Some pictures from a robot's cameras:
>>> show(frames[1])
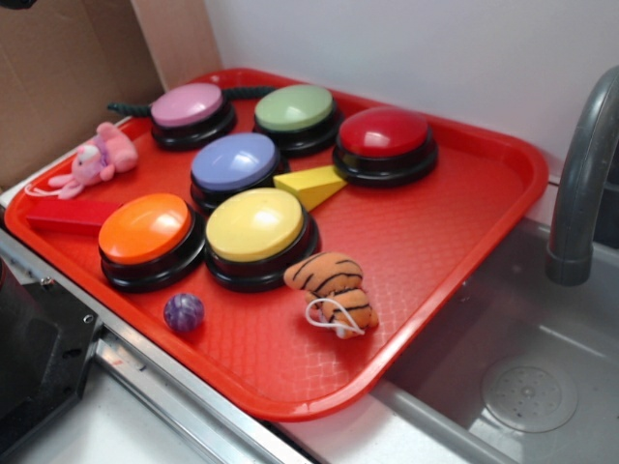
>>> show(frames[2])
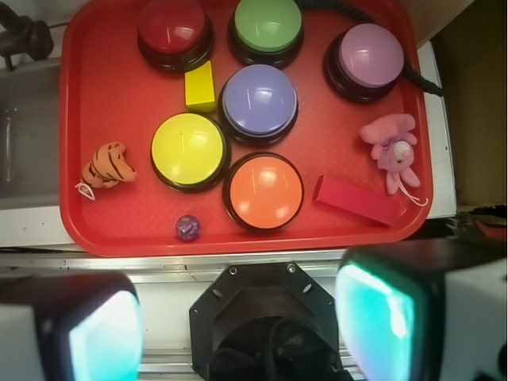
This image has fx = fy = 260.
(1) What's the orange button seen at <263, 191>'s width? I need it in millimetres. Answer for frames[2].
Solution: 79mm
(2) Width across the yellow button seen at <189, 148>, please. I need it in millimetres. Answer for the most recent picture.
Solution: 78mm
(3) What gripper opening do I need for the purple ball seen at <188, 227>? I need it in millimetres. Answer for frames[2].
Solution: 24mm
